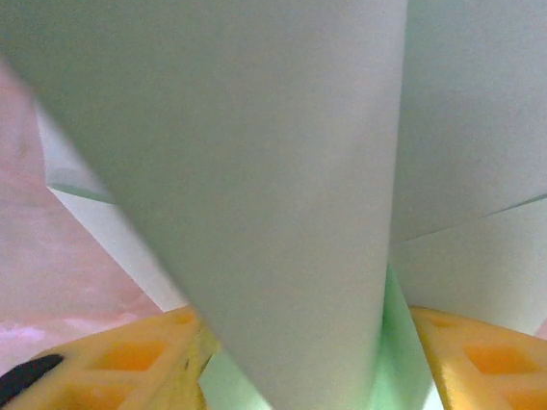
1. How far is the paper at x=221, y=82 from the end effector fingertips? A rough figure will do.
About 0.06 meters.
